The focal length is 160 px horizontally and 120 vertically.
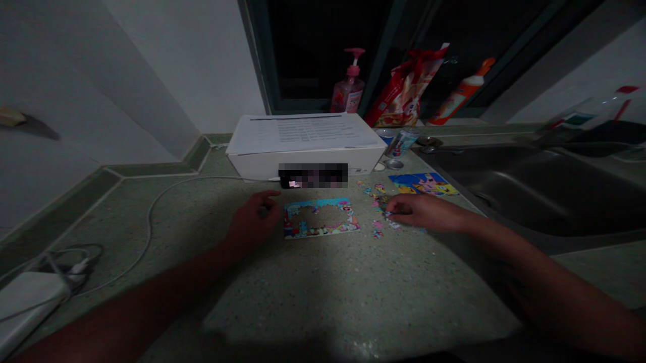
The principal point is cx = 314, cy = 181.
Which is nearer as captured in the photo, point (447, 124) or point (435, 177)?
point (435, 177)

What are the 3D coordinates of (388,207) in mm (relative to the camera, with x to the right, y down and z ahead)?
(159, 75, 334)

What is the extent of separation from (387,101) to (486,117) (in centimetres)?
51.8

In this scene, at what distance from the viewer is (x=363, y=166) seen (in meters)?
0.42

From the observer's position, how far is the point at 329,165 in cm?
38.4

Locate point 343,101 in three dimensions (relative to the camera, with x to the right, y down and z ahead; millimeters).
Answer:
(87, -316, 470)

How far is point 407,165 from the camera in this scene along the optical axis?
485mm

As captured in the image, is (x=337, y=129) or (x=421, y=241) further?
(x=337, y=129)

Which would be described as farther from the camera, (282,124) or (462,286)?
(282,124)

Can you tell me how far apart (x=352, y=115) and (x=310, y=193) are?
329mm

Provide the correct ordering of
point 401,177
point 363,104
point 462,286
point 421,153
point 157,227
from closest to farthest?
point 462,286, point 157,227, point 401,177, point 421,153, point 363,104

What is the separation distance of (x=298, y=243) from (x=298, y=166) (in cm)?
21.8

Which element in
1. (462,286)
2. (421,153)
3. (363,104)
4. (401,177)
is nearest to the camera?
(462,286)

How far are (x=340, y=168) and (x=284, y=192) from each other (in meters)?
0.16

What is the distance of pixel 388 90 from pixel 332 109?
0.18 m

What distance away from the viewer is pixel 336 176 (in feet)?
1.27

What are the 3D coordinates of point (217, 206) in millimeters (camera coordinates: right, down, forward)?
(-222, 77, 356)

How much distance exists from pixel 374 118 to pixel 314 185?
0.41 metres

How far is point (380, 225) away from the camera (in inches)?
12.87

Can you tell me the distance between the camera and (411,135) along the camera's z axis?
1.427 ft

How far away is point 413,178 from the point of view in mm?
439

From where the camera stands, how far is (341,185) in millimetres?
390

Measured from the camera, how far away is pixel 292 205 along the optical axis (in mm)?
359
